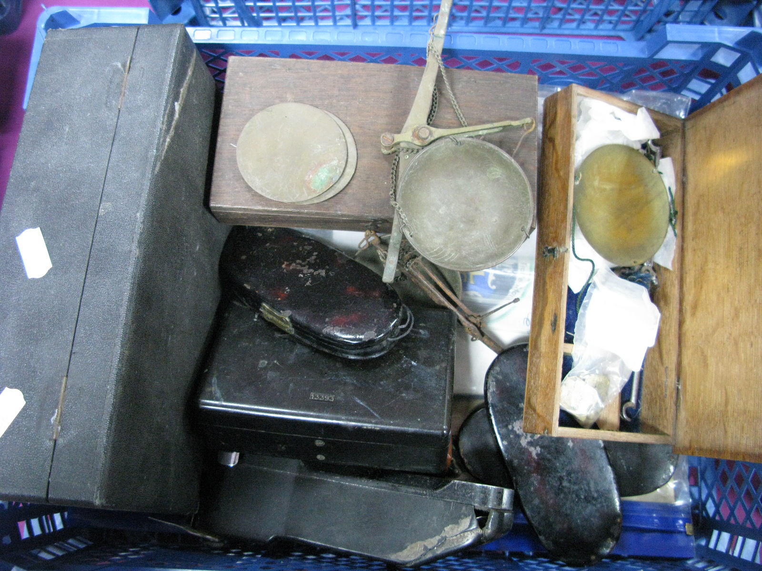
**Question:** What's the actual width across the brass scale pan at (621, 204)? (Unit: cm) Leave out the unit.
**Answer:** 7.6

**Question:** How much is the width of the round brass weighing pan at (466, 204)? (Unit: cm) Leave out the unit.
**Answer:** 7.2

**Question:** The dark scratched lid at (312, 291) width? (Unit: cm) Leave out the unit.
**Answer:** 5.8

